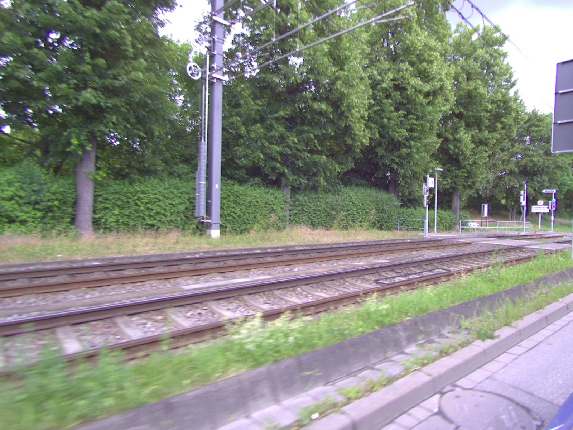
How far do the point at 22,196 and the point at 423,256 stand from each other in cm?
1219

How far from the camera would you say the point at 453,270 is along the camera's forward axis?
9161 mm

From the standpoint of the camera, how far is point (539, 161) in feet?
133

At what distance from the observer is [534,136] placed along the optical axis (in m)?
41.8

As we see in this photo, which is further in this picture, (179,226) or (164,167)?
(164,167)

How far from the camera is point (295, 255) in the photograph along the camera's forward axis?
11.4m

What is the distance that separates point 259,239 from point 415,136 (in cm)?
1142

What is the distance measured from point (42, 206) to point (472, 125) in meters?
25.2

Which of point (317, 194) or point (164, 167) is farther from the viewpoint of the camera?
point (317, 194)

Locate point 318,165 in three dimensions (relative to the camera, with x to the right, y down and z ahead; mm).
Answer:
(1522, -2227, 16701)

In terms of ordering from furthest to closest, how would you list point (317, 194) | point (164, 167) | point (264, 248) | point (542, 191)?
point (542, 191)
point (317, 194)
point (164, 167)
point (264, 248)

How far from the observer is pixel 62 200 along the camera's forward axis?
11142mm

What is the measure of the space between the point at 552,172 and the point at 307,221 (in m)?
41.1

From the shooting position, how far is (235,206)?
14.5 m

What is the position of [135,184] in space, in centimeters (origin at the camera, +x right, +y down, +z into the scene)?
(-518, -101, 1252)

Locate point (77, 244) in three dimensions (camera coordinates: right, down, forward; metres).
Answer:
(-5.62, 0.77, 9.88)

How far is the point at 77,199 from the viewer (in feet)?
37.6

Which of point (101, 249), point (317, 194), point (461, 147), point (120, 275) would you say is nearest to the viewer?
point (120, 275)

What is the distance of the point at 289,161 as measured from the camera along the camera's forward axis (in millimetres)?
16216

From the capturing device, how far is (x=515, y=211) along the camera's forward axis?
45.6 metres

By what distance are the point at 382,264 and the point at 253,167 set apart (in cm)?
904

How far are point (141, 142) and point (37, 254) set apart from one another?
5.21 metres

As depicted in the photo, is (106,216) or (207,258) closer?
(207,258)
